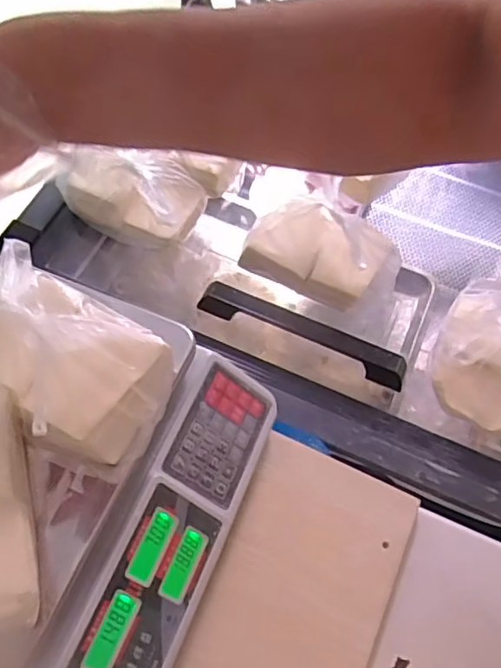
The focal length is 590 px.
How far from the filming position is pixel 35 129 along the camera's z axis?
0.288 meters

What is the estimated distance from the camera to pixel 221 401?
561 mm

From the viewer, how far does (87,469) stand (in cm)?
49.7

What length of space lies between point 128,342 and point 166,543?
0.569ft

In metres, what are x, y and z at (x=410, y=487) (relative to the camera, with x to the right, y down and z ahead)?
(0.177, 0.173, 0.653)

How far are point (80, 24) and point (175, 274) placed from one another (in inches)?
25.61

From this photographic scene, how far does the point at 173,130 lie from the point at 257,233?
421 mm

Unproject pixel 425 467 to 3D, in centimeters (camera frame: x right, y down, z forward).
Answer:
(19.7, 15.3, 66.4)

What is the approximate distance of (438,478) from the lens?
2.163 ft

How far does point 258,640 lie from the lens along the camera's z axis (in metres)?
0.503

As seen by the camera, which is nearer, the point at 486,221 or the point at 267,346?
the point at 267,346

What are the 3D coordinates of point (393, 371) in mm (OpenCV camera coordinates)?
(167, 47, 699)

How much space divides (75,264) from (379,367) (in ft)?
1.403

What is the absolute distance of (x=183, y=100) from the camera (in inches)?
12.58

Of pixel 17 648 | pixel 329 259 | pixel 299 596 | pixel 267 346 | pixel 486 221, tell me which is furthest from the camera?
pixel 486 221

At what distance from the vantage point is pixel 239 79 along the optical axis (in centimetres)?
32.1

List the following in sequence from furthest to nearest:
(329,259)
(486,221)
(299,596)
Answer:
(486,221)
(329,259)
(299,596)

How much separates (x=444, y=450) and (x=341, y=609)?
0.241 meters

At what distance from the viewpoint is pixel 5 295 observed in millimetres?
438

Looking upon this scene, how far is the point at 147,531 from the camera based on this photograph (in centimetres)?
47.8

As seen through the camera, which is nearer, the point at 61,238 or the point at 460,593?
the point at 460,593

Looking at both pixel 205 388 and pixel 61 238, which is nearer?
pixel 205 388

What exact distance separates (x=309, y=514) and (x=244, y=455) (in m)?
0.087
